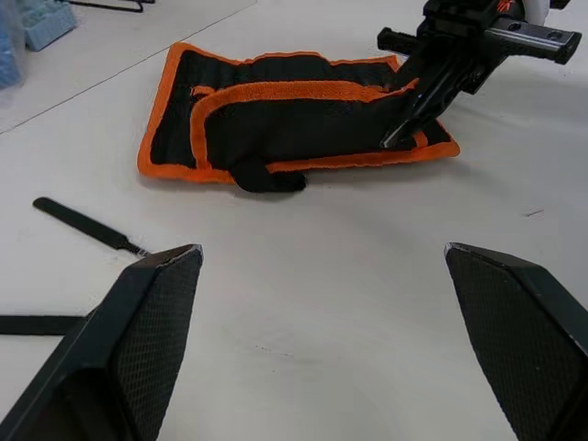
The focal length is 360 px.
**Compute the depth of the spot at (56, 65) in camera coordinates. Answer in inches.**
Approximately 13 in.

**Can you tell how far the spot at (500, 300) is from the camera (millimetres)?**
Estimated at 77 mm.

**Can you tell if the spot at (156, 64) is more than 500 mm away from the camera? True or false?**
false

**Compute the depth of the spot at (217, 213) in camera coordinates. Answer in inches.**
It's roughly 9 in from the lens.

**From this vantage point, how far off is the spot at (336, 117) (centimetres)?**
The camera is 22 cm from the spot at (336, 117).

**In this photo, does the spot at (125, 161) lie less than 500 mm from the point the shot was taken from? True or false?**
true

